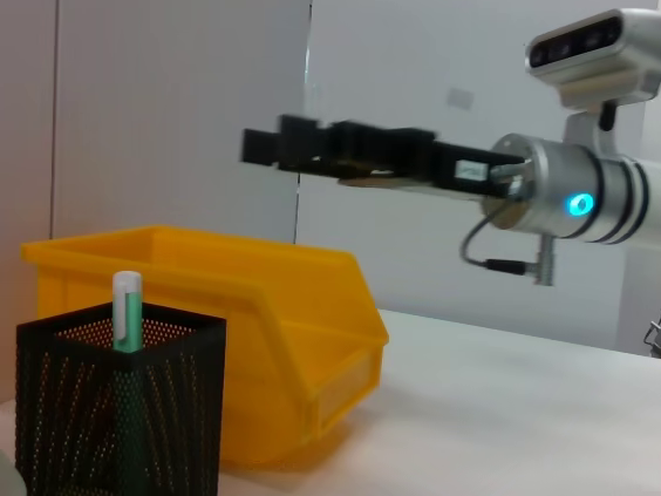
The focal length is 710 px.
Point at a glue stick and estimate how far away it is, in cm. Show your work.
Location: (127, 314)
Opposite edges: (113, 311), (142, 311)
Size in the image = 142 - 113 = 29 px
Physical size ≈ 1.5 cm
Depth = focal length * physical size / size in the image = 710 * 1.5 / 29 = 36.7 cm
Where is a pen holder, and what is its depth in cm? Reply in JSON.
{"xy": [117, 403], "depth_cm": 31.9}
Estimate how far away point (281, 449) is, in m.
0.430
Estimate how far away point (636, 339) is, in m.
2.255
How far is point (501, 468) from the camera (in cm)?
47.6
